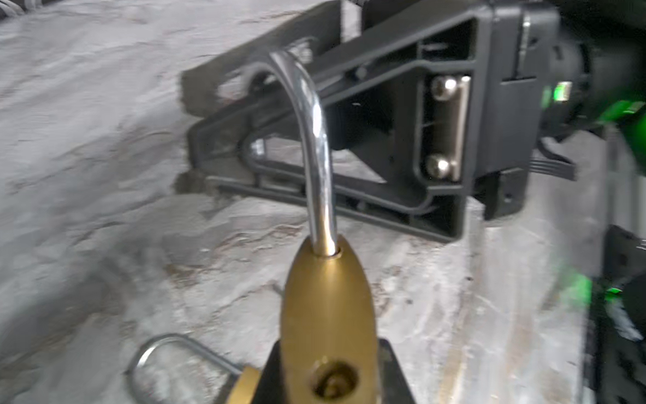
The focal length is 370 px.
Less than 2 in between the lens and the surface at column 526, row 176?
no

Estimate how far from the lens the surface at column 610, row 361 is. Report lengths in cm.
33.5 cm

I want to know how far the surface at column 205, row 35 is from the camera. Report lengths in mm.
484 mm

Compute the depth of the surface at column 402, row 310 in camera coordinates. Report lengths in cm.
33.9 cm

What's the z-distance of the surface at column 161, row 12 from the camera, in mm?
493 mm

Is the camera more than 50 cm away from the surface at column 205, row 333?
no

